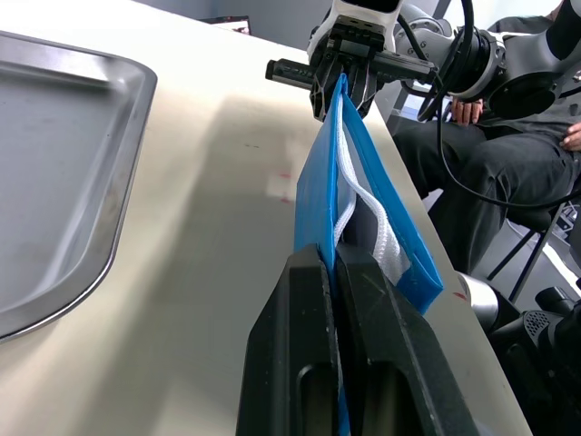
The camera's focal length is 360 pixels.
**Does point (x=240, y=410) or point (x=539, y=385) sit farther from the camera?**
Point (x=539, y=385), by depth.

**Point (x=41, y=84) is how far from the camera?**
That's 0.301 m.

**Compute the depth of point (x=49, y=249) in camera coordinates.**
Point (x=49, y=249) sits about 0.175 m away.

**Range to point (x=146, y=327)?**
I'd say 0.162 m.

